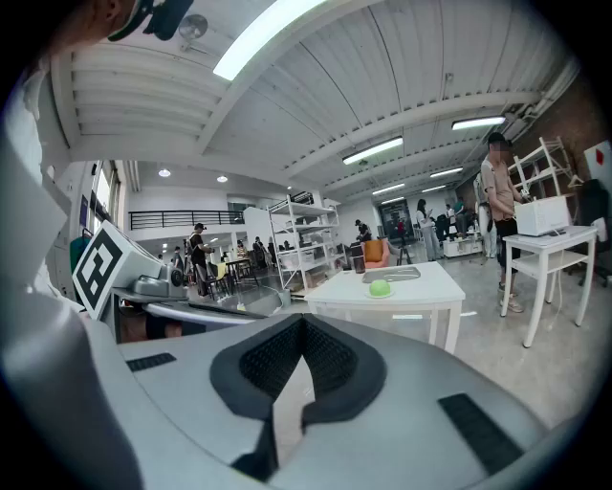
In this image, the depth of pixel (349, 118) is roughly 1.896m.
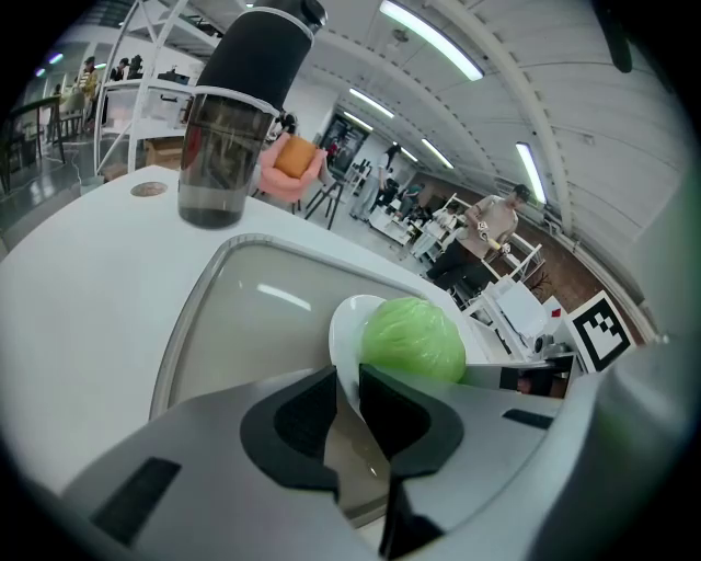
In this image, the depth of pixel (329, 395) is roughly 0.085m.
